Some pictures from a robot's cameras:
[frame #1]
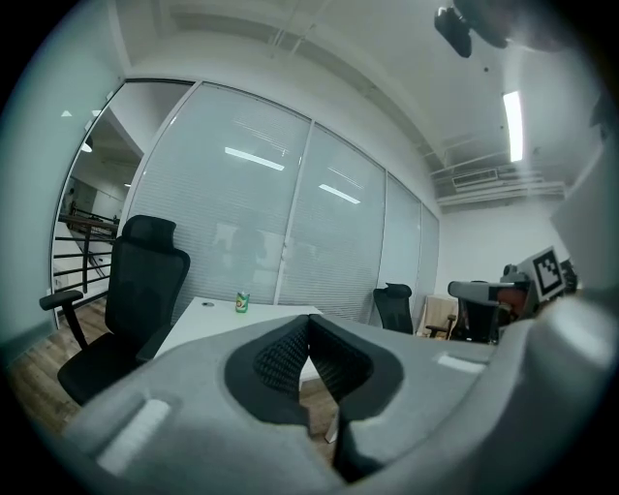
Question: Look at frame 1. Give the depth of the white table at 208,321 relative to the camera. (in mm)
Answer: Around 522 mm.

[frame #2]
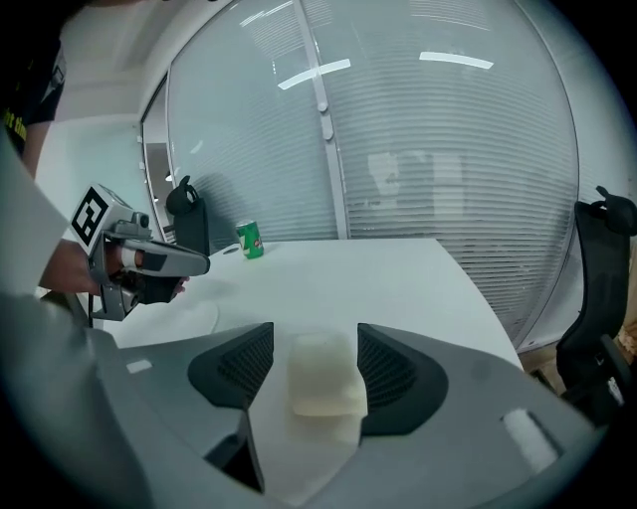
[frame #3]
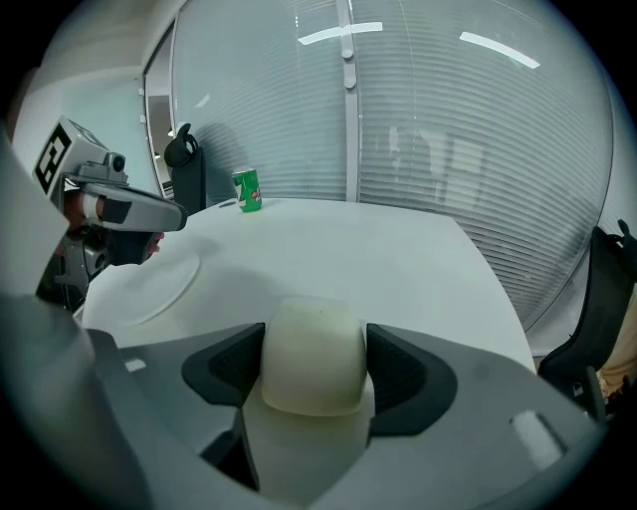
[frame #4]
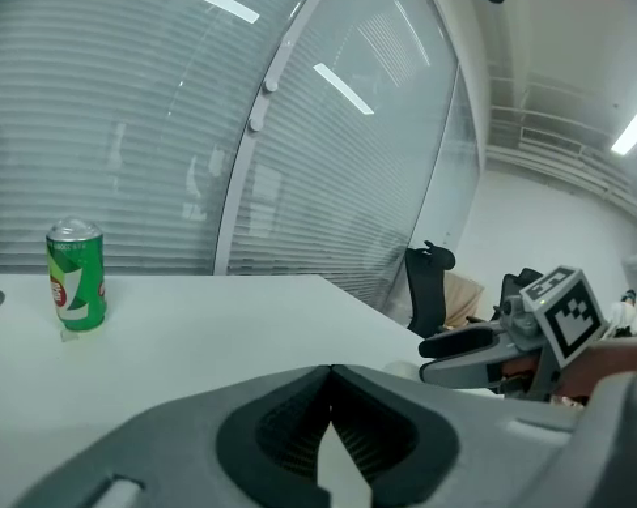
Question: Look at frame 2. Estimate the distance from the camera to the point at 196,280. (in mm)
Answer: Approximately 362 mm.

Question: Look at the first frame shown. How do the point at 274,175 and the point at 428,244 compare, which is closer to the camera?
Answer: Closer: the point at 274,175

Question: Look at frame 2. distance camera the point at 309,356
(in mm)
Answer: It's 143 mm away.

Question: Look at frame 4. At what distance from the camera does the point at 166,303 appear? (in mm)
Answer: 255 mm, roughly.

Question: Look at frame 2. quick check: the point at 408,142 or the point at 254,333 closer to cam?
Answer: Pretty sure it's the point at 254,333.

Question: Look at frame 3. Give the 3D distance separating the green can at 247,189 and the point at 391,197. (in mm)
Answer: I'd say 410 mm.

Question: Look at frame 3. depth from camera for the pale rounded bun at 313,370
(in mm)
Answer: About 60 mm.

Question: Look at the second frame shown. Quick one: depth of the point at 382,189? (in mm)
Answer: Maybe 427 mm.

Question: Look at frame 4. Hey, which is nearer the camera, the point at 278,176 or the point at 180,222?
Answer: The point at 180,222, it seems.

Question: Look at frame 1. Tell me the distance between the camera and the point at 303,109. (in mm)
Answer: It's 1109 mm away.

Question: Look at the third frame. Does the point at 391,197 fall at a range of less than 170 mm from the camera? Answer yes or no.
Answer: no

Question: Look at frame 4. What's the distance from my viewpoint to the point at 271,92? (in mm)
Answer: 381 mm.

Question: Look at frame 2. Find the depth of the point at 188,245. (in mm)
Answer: I'd estimate 681 mm.

